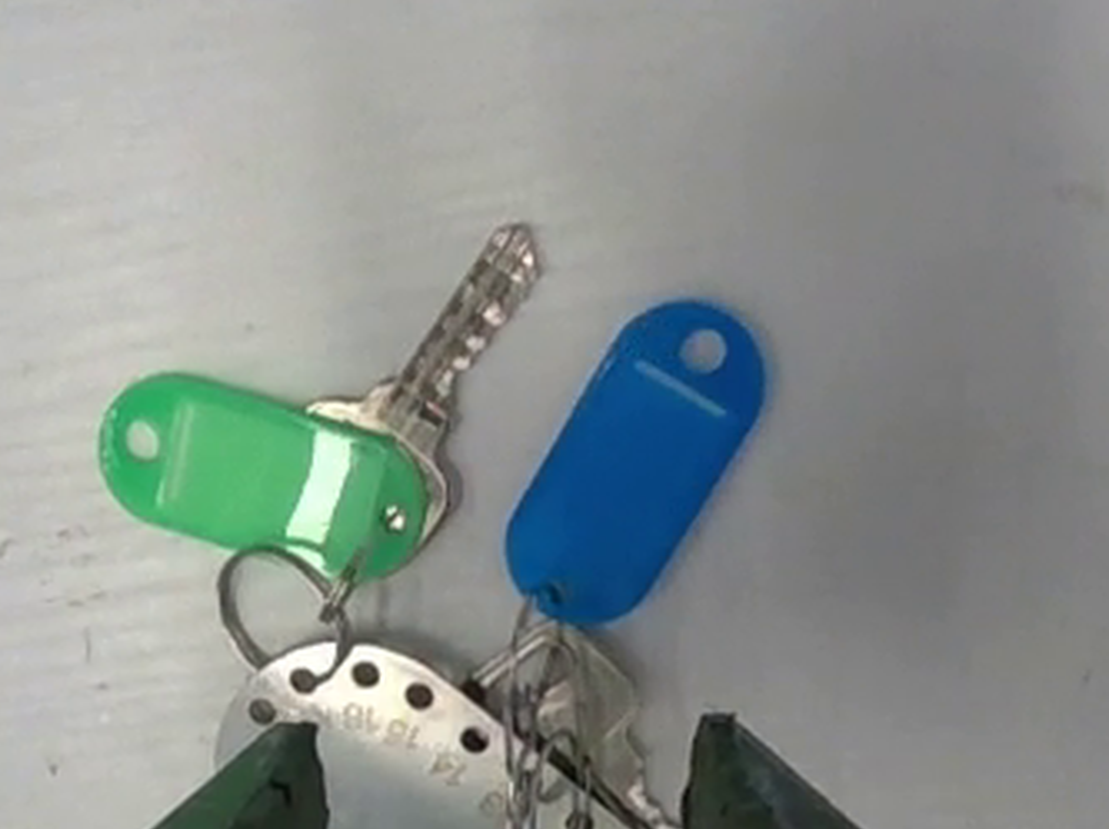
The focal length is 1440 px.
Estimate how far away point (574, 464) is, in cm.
19.8
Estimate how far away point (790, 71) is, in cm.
18.7
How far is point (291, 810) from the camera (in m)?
0.121
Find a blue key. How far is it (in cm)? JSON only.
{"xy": [674, 394], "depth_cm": 19.5}
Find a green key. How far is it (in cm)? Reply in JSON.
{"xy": [244, 471], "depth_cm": 20.5}
